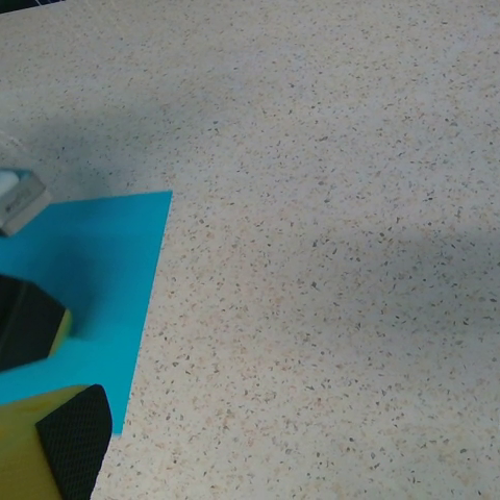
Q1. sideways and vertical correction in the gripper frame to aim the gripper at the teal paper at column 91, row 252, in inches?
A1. Left 7.1 in, down 3.1 in.

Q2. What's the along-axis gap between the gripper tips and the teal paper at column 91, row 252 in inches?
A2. 9.5 in.

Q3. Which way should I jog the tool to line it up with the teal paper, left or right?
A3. Left.

